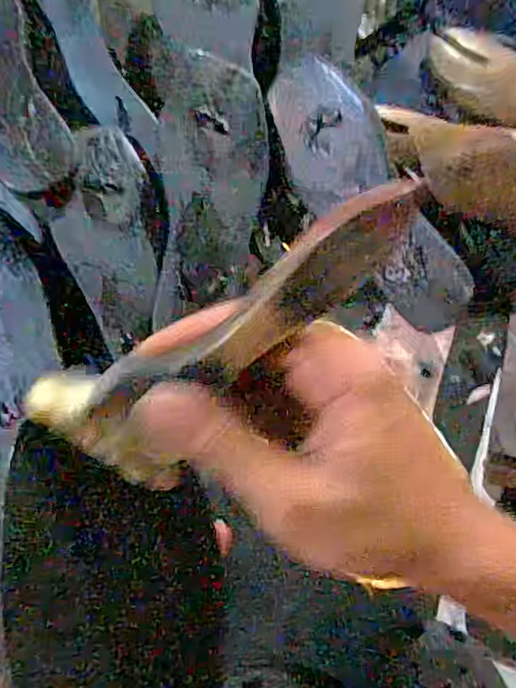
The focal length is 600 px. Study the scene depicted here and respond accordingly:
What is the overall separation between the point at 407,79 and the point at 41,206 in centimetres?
36.7

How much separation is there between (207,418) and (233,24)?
482mm

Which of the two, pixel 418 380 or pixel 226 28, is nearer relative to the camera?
pixel 418 380

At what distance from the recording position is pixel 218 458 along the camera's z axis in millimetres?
206

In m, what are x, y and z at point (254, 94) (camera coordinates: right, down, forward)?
(-0.001, -0.223, 0.556)

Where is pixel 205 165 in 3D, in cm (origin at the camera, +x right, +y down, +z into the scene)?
(-4.4, -15.3, 53.6)

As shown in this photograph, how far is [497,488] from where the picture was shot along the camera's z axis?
490 millimetres

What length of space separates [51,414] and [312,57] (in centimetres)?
43.4

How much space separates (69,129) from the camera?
1.817ft

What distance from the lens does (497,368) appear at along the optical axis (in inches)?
20.20

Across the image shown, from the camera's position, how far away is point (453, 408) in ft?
1.680

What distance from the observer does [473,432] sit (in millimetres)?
502

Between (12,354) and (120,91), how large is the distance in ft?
0.849

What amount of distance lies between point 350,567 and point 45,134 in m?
0.484

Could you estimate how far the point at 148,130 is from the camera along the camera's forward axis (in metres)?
0.560

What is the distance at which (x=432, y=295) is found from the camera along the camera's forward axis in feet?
1.728

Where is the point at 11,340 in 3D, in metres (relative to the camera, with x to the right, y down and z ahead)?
(-0.206, -0.001, 0.518)

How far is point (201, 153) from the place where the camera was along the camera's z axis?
1.760 ft

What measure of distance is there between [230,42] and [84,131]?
15.5 centimetres
